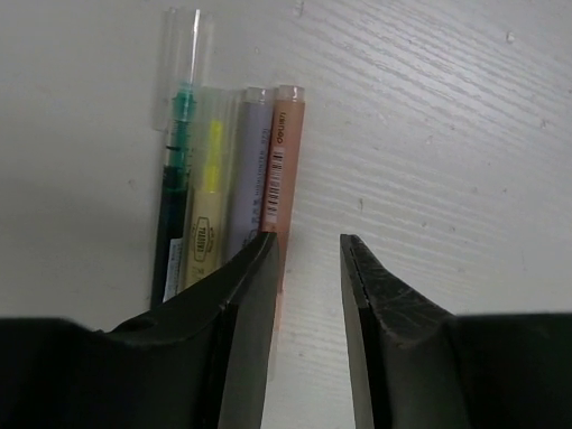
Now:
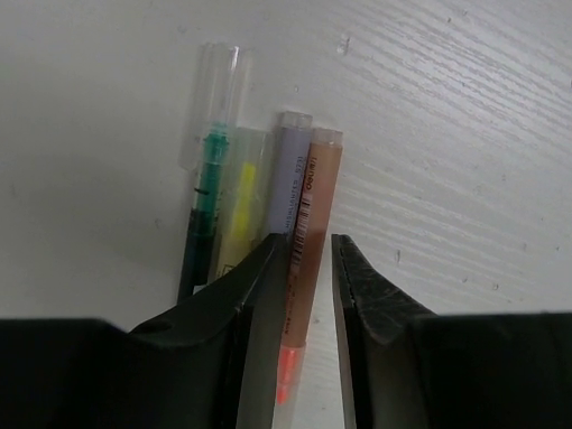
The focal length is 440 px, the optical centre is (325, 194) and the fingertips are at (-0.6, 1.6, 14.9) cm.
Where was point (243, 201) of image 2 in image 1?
[213, 155]
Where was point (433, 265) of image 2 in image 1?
[393, 212]
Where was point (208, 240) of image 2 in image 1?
[181, 194]
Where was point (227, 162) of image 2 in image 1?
[195, 120]
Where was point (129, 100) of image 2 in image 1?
[97, 65]
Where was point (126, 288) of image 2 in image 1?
[103, 247]
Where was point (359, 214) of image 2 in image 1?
[322, 166]
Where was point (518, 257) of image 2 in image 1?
[470, 200]
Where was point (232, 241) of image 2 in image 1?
[205, 194]
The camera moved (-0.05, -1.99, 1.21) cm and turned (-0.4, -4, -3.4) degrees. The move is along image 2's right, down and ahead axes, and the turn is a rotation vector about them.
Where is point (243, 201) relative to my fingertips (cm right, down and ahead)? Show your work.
Same point in image 1: (213, 155)
Lens distortion: small
With the camera's turn undone = (213, 155) rotated by (0.4, 4, 3.4) degrees = (248, 147)
Shift in y = 147 - 201 = -54 px
Pixels from centre = 147 - 194 = -47 px
Depth = (focal length · move down - pixels from centre · move ahead) / shift = (440 · (-1.99) - (-47) · 1.21) / (-54) = (-875.6 - (-56.87)) / (-54) = -818.73 / (-54) = 15.2 cm
Right of the camera = (x - centre x) · depth / focal length = (243 - 325) · 15.2 / 440 = -2.8 cm
Down from the camera = (y - centre y) · depth / focal length = (201 - 194) · 15.2 / 440 = 0.2 cm
From the fingertips = (right, down, depth) - fingertips = (-2.8, 0.2, 15.2) - (-0.6, 1.6, 14.9) = (-2.2, -1.4, 0.3) cm
Between the fingers? maybe
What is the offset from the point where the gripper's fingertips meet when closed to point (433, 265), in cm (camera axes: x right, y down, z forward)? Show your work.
Same point in image 1: (393, 212)
Lens distortion: small
With the camera's turn undone = (393, 212) rotated by (0.4, 4, 3.4) degrees = (424, 214)
Shift in y = 214 - 265 = -51 px
Pixels from centre = 214 - 194 = 20 px
Depth = (focal length · move down - pixels from centre · move ahead) / shift = (440 · (-1.99) - 20 · 1.21) / (-51) = (-875.6 - 24.2) / (-51) = -899.8 / (-51) = 17.6 cm
Right of the camera = (x - centre x) · depth / focal length = (433 - 325) · 17.6 / 440 = 4.3 cm
Down from the camera = (y - centre y) · depth / focal length = (265 - 194) · 17.6 / 440 = 2.8 cm
From the fingertips = (right, down, depth) - fingertips = (4.3, 2.8, 17.6) - (-0.6, 1.6, 14.9) = (4.9, 1.2, 2.7) cm
Between the fingers? no
